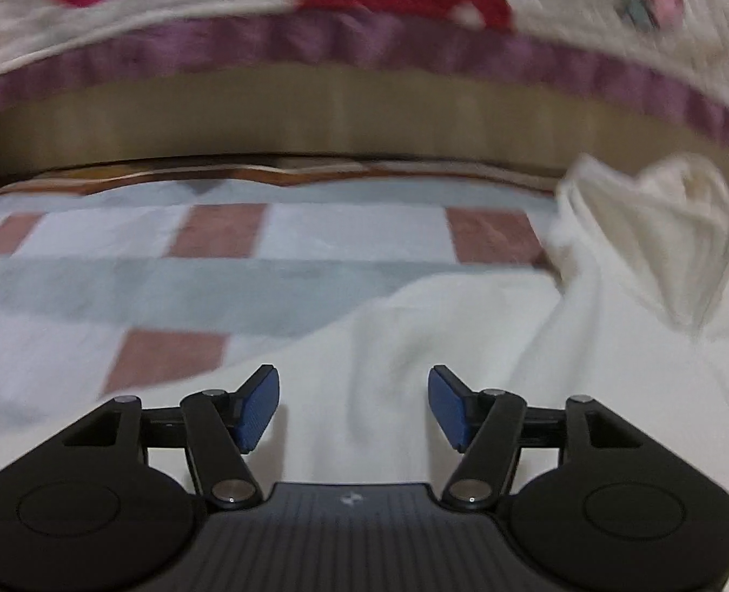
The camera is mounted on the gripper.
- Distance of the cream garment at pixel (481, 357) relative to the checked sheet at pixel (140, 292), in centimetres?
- 21.6 cm.
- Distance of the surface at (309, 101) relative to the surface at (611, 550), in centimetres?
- 36.4 cm.
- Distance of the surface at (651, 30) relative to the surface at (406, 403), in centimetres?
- 37.7 cm.
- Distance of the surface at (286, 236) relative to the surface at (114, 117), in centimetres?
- 25.1 cm.
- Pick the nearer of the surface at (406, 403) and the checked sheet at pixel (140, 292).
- The surface at (406, 403).
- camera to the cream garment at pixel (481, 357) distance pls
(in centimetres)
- 18.9 cm.
